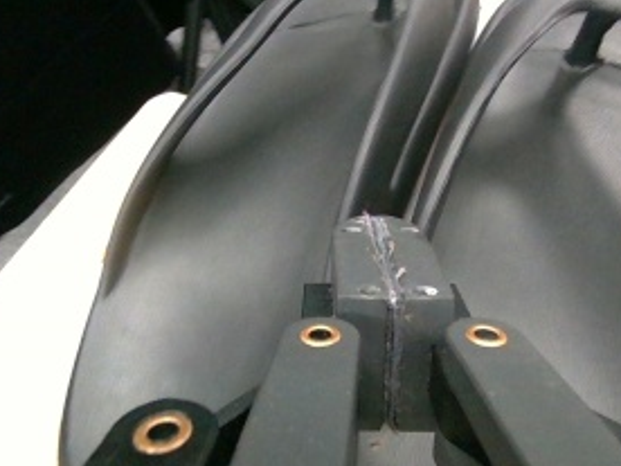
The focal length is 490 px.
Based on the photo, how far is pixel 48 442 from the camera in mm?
361

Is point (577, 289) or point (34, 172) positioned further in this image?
point (34, 172)

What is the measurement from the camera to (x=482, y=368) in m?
0.07

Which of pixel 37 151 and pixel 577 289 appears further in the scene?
pixel 37 151

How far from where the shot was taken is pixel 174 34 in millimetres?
1471

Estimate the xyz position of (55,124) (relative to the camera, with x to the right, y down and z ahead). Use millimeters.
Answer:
(-610, -259, 1195)

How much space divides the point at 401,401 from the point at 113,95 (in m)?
1.37

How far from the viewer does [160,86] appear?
139.4cm

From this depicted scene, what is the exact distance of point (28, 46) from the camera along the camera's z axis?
1.07 metres

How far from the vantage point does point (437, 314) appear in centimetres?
8.1

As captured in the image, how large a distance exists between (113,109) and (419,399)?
1378 millimetres

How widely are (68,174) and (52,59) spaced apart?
0.29 meters

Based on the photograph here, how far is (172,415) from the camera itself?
0.06 metres

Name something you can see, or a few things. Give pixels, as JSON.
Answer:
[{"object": "toe straps", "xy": [588, 37]}]

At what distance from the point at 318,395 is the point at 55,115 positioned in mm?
1312

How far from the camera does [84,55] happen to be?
1188 millimetres

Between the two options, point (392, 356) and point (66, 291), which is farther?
point (66, 291)

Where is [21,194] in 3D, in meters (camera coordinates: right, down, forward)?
(-0.693, -0.092, 1.203)
